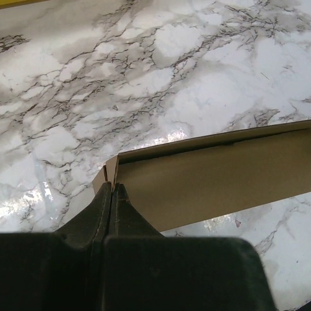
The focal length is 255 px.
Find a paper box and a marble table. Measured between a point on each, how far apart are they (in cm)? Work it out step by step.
Paper box: pixel (221, 174), depth ≈ 18.2 cm
Marble table: pixel (14, 97), depth ≈ 25.5 cm
Difference in the image plane ≈ 19.6 cm
Depth difference = 25.5 − 18.2 = 7.3 cm
Straight-line distance = √(difference in the image plane² + depth difference²) = √(19.6² + 7.3²) = 20.9 cm
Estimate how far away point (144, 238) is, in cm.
3.3
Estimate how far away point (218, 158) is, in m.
0.18
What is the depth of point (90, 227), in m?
0.08
